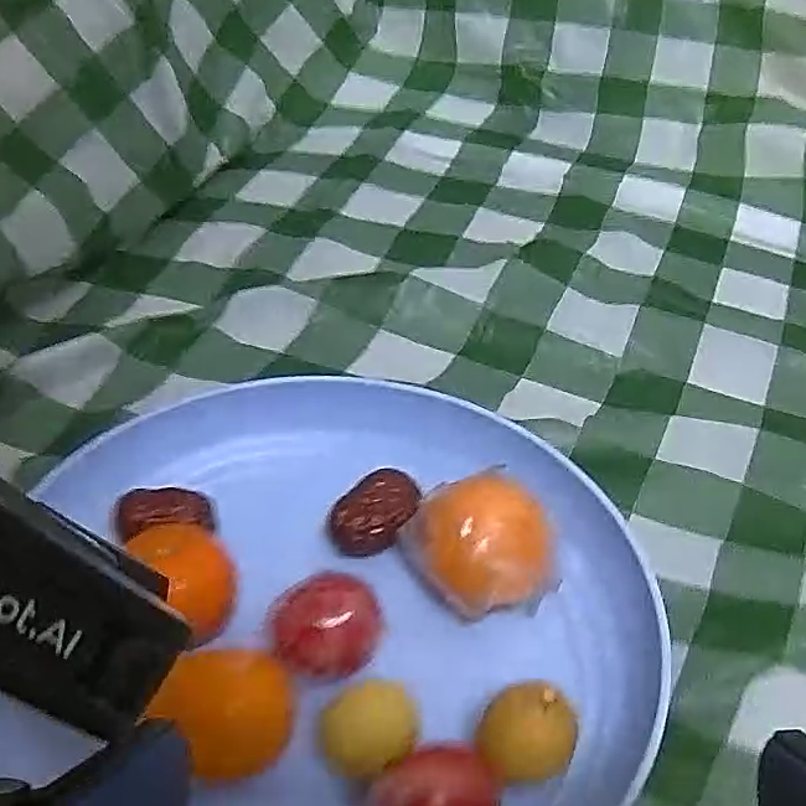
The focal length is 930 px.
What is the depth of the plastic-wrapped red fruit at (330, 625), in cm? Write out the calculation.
Actual span ≈ 3.1 cm
Edges: (271, 606), (377, 641)
Span in pixels = sqrt((377 - 271)^2 + (641 - 606)^2) = 112 px
Depth = focal length * actual span / span in pixels = 930 * 3.1 / 112 = 25.7 cm
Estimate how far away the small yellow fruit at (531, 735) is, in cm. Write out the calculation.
Actual span ≈ 2.6 cm
Edges: (496, 695), (562, 770)
Span in pixels = sqrt((562 - 496)^2 + (770 - 695)^2) = 100 px
Depth = focal length * actual span / span in pixels = 930 * 2.6 / 100 = 24.2 cm
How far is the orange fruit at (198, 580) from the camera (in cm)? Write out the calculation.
Actual span ≈ 3.4 cm
Edges: (159, 526), (227, 620)
Span in pixels = sqrt((227 - 159)^2 + (620 - 526)^2) = 116 px
Depth = focal length * actual span / span in pixels = 930 * 3.4 / 116 = 27.3 cm
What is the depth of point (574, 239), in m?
0.42
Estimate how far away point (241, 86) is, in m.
0.46
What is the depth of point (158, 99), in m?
0.40
